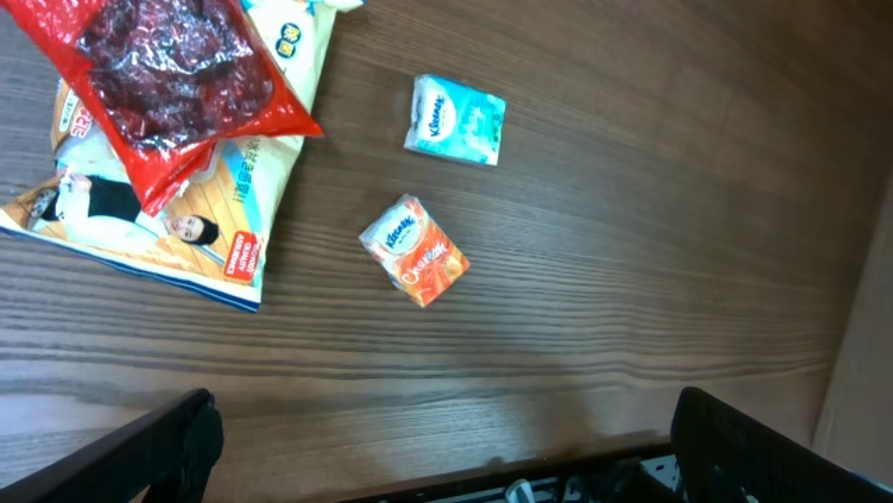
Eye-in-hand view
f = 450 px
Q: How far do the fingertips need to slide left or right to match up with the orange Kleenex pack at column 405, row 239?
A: left by 1.2 inches
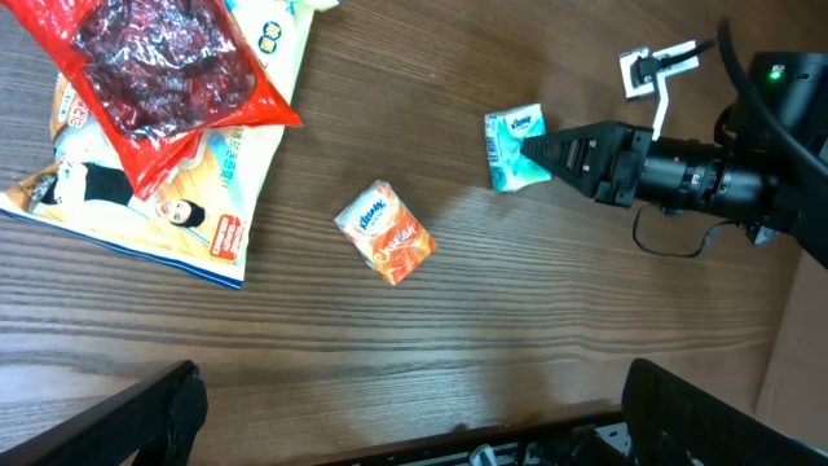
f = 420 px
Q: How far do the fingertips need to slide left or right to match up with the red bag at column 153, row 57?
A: left by 5.4 inches
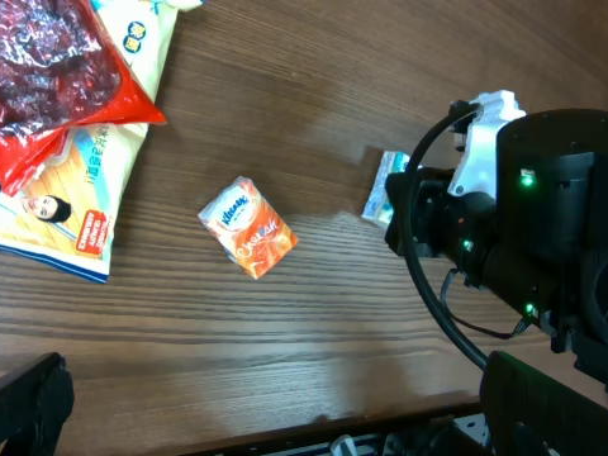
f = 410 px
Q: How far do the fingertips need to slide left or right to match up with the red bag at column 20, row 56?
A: left by 5.5 inches
